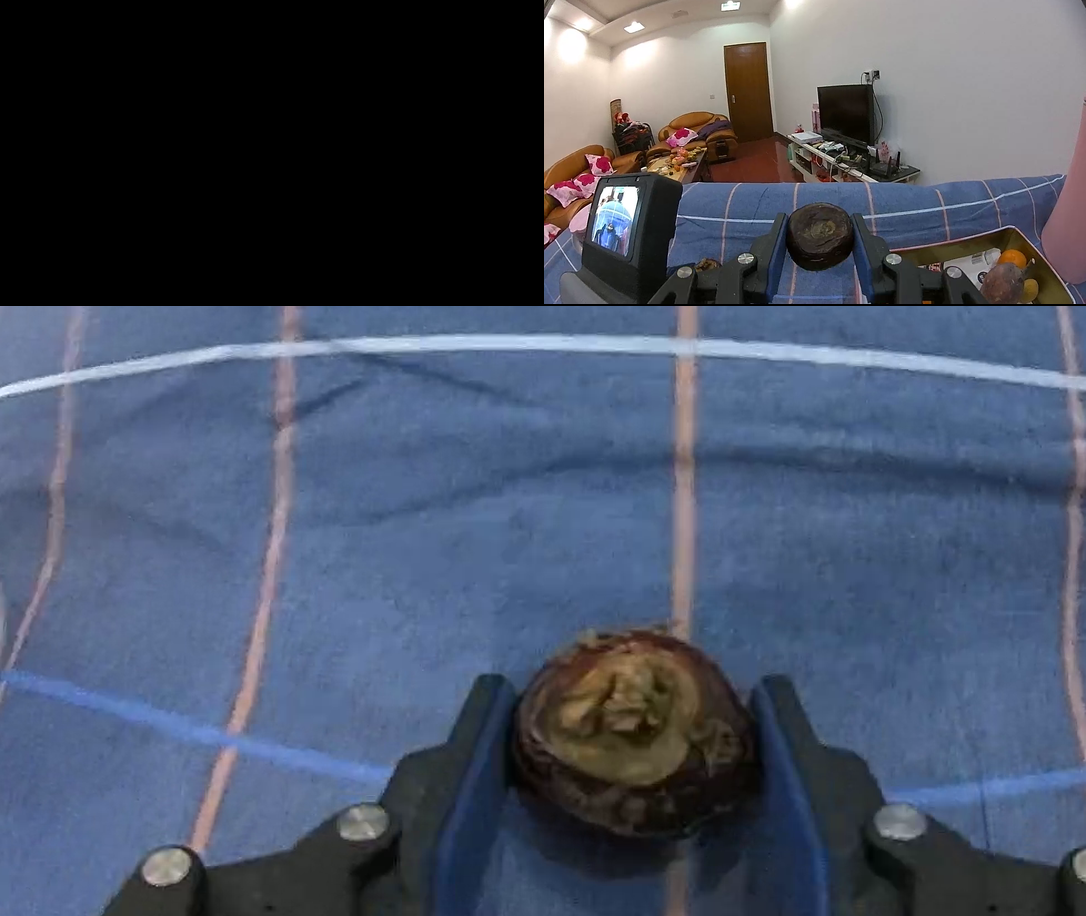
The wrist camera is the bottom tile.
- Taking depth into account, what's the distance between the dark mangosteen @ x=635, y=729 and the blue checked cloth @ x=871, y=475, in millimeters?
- 72 millimeters.
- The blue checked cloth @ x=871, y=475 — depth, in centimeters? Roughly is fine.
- 13 centimeters.
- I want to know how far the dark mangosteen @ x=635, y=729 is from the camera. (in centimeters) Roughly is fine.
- 10 centimeters.
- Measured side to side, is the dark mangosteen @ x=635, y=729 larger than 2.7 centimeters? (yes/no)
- Yes.
